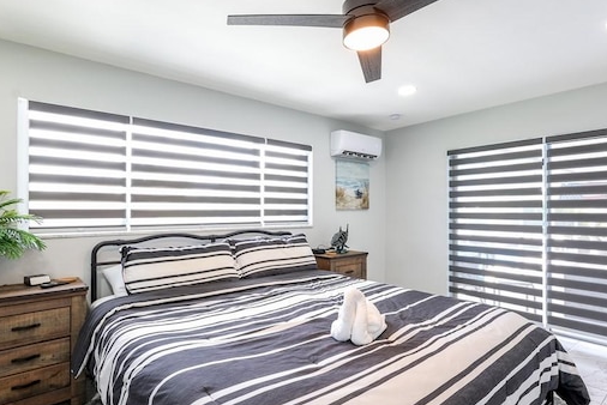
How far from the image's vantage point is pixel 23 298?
75.2 inches

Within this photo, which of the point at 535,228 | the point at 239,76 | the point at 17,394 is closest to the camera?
the point at 17,394

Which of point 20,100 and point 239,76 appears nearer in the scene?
point 20,100

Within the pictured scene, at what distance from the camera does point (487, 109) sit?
165 inches

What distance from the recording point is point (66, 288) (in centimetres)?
207

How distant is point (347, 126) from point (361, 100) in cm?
91

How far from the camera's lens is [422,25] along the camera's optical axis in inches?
88.3

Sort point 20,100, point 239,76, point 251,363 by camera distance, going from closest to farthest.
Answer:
point 251,363
point 20,100
point 239,76

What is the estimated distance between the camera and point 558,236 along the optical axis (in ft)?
12.2

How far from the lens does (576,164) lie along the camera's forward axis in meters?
3.61

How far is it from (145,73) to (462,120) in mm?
3725

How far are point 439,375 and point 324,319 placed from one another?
2.36 ft

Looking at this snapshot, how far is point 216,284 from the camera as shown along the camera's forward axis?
8.43ft

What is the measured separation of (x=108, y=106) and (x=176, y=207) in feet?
3.40

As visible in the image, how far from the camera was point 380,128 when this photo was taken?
5.06 meters

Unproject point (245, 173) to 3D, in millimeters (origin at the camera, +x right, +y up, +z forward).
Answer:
(-640, 318, 3542)

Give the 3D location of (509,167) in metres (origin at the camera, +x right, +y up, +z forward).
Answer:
(2.33, 0.41, 4.07)

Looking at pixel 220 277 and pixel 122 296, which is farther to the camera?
pixel 220 277

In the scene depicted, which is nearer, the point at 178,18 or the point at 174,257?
the point at 178,18

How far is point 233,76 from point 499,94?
276 cm

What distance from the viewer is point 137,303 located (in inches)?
81.1

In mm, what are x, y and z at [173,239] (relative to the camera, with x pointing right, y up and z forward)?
(-1199, -332, 2969)

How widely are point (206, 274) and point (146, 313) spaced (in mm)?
654
